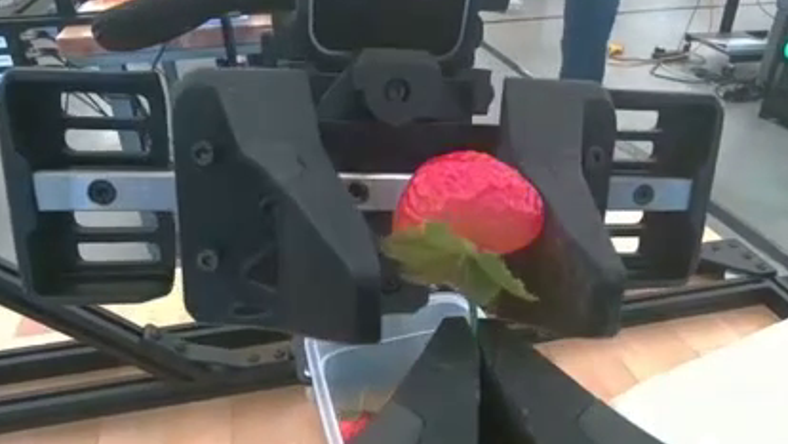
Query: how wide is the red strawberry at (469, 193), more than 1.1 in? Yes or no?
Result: No.
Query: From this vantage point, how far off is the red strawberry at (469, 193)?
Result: 11 cm.
